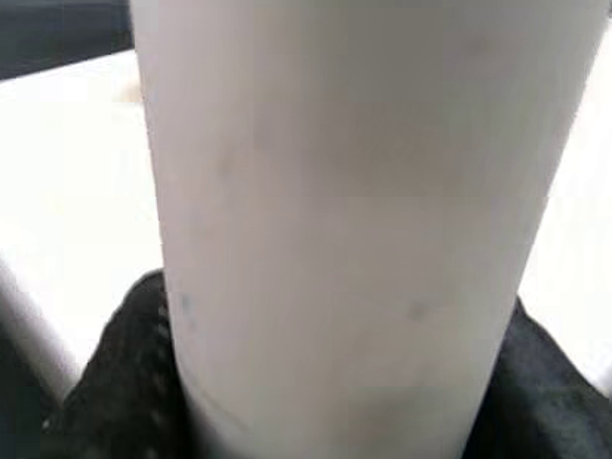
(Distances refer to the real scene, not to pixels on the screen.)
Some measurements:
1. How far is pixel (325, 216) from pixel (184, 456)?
1.3 in
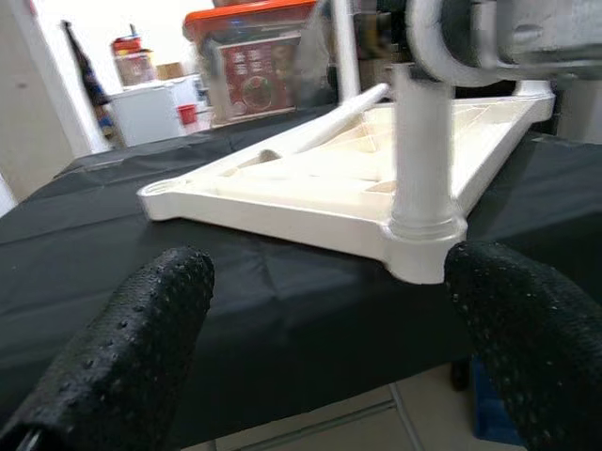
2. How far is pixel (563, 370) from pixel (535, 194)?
11.8 in
